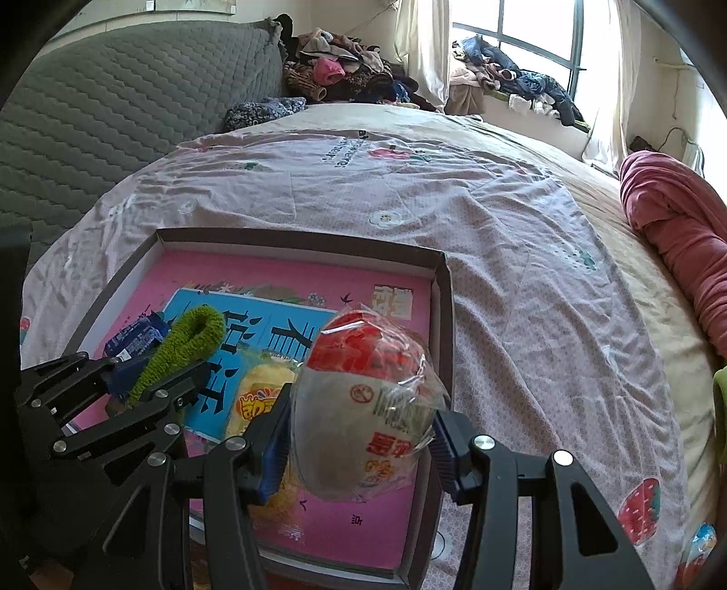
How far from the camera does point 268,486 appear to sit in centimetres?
6.5

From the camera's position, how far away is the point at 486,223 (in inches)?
10.74

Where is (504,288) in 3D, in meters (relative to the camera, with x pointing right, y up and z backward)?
(0.125, 0.026, -0.221)

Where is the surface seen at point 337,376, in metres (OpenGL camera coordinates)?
(-0.007, -0.017, -0.080)

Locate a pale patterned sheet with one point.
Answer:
(500, 236)

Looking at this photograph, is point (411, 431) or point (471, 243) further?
point (471, 243)

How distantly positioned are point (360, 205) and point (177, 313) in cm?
21.7

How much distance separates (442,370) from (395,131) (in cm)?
73.7

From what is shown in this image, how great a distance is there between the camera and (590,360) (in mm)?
175

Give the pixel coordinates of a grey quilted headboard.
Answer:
(113,113)

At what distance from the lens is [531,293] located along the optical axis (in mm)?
220

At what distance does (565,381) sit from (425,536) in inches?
6.07

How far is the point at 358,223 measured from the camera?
0.892 ft

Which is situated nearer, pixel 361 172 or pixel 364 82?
pixel 361 172

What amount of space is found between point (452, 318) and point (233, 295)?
6.69 inches

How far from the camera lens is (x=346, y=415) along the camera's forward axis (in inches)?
2.95

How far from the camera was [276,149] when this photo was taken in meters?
0.449

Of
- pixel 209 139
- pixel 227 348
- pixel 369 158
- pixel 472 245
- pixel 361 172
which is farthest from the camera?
pixel 209 139

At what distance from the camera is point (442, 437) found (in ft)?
0.265
